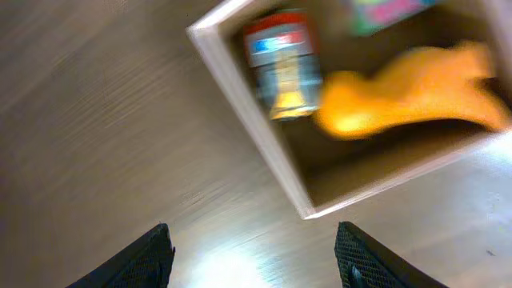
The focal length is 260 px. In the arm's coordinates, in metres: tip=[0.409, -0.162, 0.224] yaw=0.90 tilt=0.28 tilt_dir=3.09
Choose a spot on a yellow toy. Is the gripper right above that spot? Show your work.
Yellow toy: pixel (426, 89)
Where the gripper would land: (281, 150)
Error right in the image: about 0.110 m
Error up in the image: about 0.053 m
Image right, in the arm's axes = (cos(yaw), sin(yaw)) = (cos(0.90), sin(0.90)) = (0.622, 0.783)
Image up, in the arm's axes = (-sin(yaw), cos(yaw)) = (-0.783, 0.622)
Move = error right * image right + error up * image up = 0.110 * (0.622, 0.783) + 0.053 * (-0.783, 0.622) = (0.027, 0.119) m
Goal = tip + move = (0.409, -0.162) + (0.027, 0.119) = (0.436, -0.043) m
Distance to move = sqrt(0.027^2 + 0.119^2) = 0.122 m
Lined up (within 0.02 m)? 0.122 >= 0.02, so no
